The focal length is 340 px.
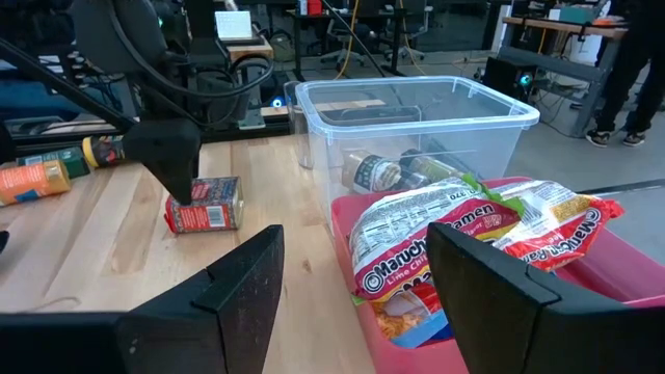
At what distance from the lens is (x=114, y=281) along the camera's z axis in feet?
1.151

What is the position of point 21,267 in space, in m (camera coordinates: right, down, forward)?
(-0.338, 0.086, 0.365)

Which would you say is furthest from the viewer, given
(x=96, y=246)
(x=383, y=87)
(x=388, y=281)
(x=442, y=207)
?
(x=383, y=87)

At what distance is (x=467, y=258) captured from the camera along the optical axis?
0.289 ft

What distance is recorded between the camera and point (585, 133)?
9.314 ft

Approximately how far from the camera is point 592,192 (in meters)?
2.067

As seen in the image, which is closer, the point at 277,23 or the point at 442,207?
the point at 442,207

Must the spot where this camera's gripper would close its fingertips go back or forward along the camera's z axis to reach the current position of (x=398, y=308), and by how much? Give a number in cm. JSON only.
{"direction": "forward", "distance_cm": 14.4}

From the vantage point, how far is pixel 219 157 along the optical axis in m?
0.604

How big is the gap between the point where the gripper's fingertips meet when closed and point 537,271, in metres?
0.049

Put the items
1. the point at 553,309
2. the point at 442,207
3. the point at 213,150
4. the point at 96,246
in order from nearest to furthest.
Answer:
the point at 553,309 < the point at 442,207 < the point at 96,246 < the point at 213,150

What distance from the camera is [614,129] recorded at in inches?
106.92

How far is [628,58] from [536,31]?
899 millimetres

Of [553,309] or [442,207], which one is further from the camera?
[442,207]

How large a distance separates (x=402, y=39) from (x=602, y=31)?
2486mm

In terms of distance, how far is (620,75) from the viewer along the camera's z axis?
2.514 m

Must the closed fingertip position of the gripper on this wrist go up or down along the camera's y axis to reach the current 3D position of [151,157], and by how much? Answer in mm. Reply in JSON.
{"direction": "up", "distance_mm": 47}

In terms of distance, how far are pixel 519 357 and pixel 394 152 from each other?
0.285m

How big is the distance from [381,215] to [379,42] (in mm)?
4555

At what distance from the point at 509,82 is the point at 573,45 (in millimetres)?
780

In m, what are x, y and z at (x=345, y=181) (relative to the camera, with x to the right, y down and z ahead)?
(0.014, -0.007, 0.358)

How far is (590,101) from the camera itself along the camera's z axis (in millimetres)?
2621

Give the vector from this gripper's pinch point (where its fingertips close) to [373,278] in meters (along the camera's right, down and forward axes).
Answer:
(0.018, 0.045, 0.130)

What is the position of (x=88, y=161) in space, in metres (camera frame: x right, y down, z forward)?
(-0.391, -0.043, 0.538)

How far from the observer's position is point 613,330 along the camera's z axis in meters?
0.050

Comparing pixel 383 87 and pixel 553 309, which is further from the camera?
pixel 383 87

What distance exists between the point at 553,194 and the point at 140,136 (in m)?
0.369
